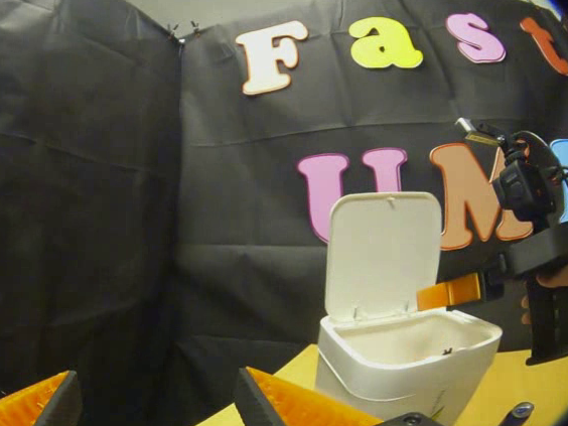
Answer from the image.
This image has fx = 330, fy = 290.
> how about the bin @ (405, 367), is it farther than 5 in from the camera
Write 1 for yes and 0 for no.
1
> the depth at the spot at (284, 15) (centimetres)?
100.4 cm
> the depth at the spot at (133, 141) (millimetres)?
772 mm
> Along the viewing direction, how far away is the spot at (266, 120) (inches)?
39.3 in
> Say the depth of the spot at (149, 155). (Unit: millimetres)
852 mm
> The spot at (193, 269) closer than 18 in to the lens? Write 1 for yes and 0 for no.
0
